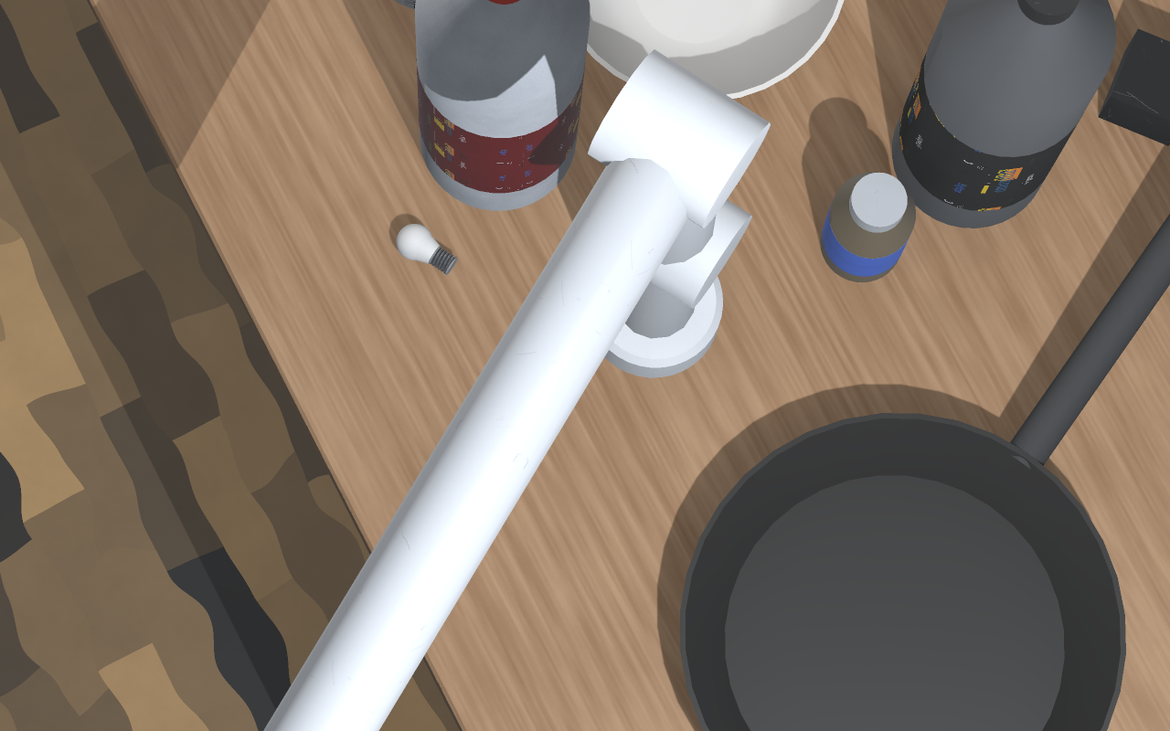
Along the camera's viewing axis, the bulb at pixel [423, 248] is 2.1 m out.
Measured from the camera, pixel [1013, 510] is 2.1 m away.
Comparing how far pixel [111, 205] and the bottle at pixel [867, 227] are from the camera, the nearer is the bottle at pixel [867, 227].
